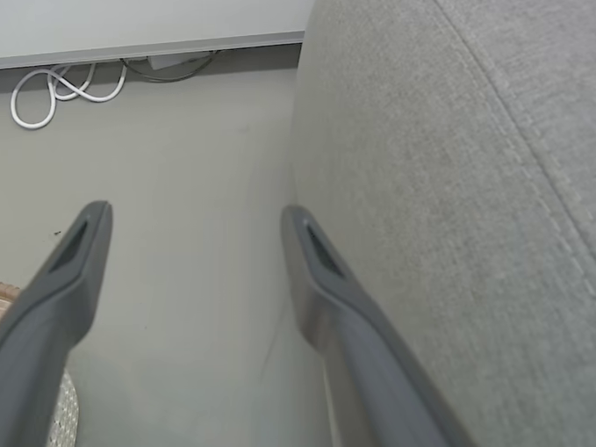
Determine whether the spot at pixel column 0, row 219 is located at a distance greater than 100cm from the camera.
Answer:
No
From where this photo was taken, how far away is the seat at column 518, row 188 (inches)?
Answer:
6.1
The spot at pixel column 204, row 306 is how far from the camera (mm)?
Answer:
464
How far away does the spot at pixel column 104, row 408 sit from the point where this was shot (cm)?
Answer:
39.1
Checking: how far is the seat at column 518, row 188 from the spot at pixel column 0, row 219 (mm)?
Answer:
569
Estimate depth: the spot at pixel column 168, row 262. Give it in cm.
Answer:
49.1
